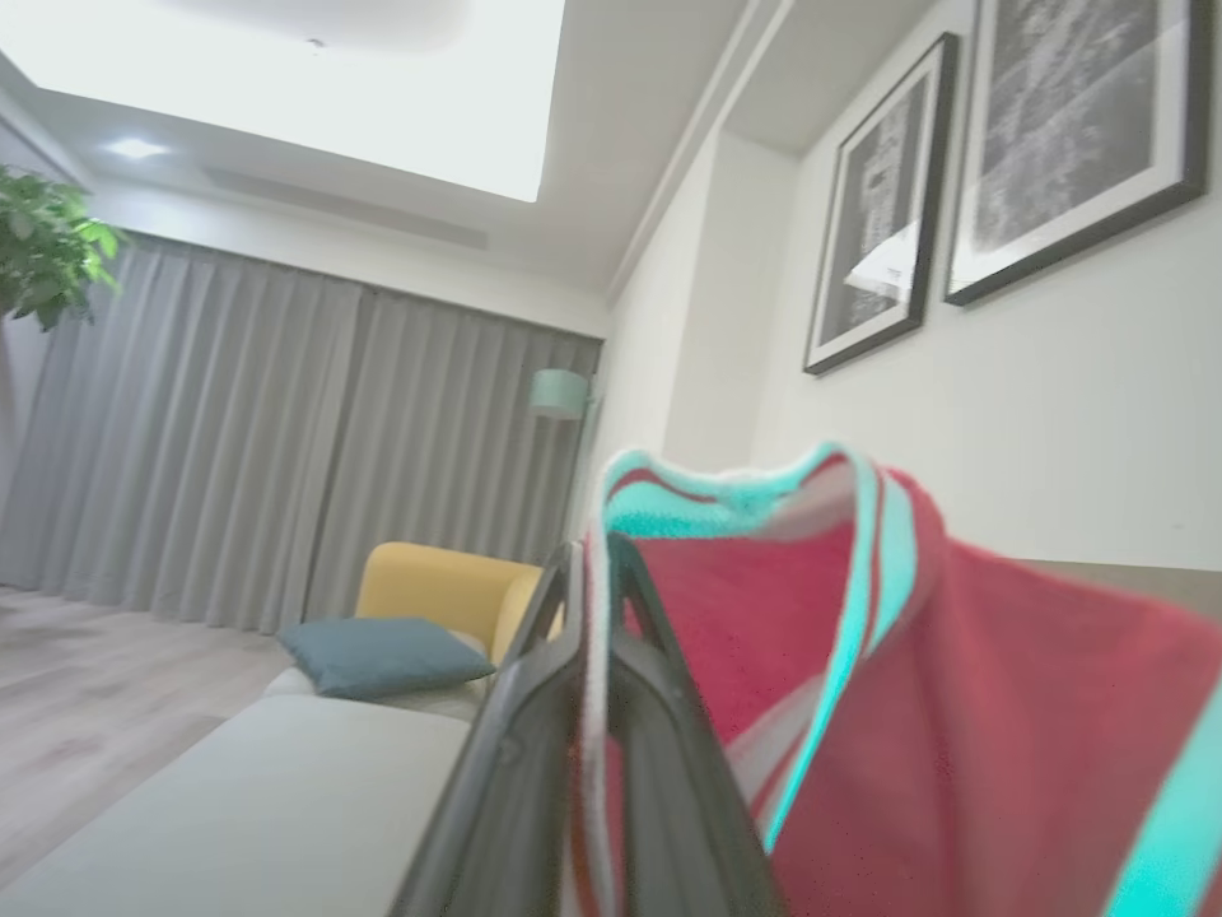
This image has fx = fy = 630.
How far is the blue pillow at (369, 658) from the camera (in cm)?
160.0
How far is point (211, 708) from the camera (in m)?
2.191
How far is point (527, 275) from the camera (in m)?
3.746
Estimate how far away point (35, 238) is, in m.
2.565
